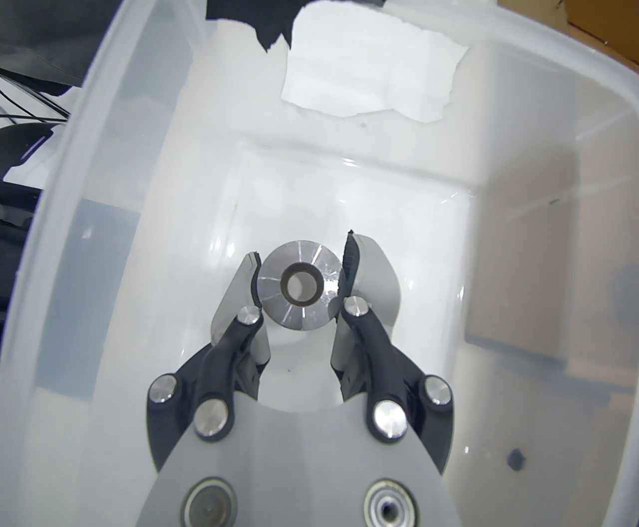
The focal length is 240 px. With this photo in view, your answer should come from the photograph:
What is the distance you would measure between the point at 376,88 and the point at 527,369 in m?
0.153

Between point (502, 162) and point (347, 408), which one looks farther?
point (502, 162)

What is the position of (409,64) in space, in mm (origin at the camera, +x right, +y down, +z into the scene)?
(40, -77, 92)

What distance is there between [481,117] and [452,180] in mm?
58

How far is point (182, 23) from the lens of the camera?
0.084 meters

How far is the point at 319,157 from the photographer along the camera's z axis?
16.3 cm

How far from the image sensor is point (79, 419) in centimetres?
13.7

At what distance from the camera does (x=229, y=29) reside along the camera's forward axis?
91 millimetres

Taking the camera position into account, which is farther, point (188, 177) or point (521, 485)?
point (188, 177)

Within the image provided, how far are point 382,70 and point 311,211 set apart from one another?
3.36 inches

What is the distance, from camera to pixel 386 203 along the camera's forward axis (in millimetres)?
163

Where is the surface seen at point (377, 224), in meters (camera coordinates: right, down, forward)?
(0.045, -0.020, 0.161)

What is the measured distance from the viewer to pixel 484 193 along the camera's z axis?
15.9cm

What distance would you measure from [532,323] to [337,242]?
0.113 meters

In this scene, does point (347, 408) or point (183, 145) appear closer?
point (347, 408)

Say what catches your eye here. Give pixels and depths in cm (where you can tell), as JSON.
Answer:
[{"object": "clear bin", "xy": [548, 34]}, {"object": "metal ring", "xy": [301, 286]}, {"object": "small black nut", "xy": [515, 457], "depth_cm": 9.9}]

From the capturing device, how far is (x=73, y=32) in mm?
239

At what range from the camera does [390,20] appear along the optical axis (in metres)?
0.077
